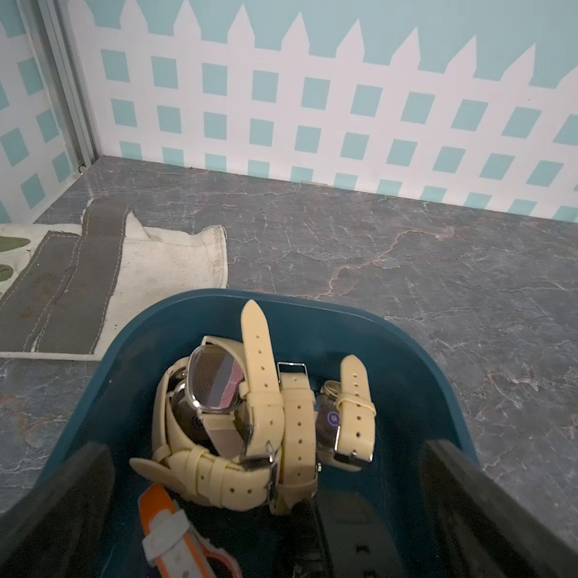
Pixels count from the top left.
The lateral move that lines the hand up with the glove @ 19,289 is 0.19m to the left.
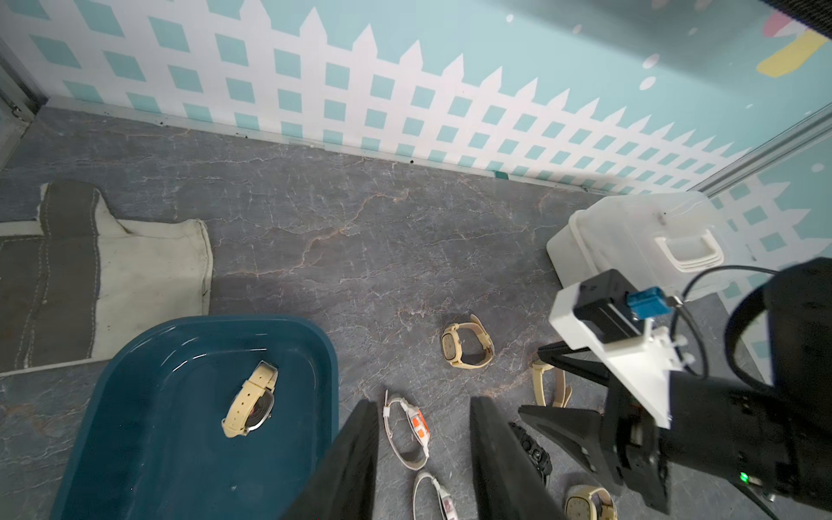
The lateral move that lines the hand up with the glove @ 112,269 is 0.30m to the left.
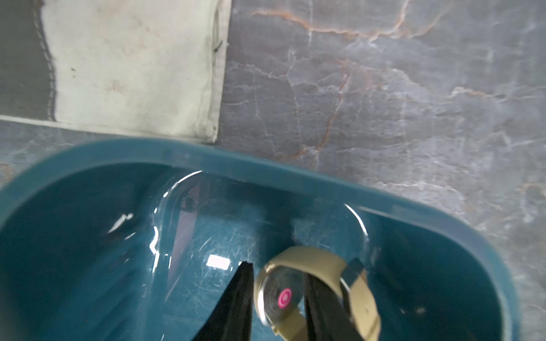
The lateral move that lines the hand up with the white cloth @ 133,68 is 0.07m to the left.
